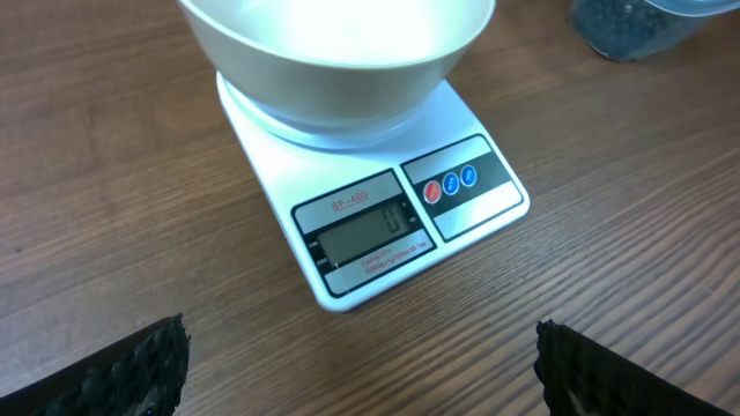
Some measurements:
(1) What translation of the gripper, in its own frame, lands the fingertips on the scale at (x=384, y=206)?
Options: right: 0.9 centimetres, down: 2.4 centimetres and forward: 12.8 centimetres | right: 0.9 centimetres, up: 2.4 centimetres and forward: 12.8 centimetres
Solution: right: 0.9 centimetres, down: 2.4 centimetres and forward: 12.8 centimetres
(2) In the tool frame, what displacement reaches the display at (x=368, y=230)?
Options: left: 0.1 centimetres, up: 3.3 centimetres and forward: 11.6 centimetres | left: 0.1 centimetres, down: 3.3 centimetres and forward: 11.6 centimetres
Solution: left: 0.1 centimetres, down: 3.3 centimetres and forward: 11.6 centimetres
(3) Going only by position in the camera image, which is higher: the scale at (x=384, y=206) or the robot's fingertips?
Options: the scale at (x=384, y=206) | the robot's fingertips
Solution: the scale at (x=384, y=206)
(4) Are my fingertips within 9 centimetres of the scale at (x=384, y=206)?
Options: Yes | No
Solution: No
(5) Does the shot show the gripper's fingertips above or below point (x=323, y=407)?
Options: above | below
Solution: above
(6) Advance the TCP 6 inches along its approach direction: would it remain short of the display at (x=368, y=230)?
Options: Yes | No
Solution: No
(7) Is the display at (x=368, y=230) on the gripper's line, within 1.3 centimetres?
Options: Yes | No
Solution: No
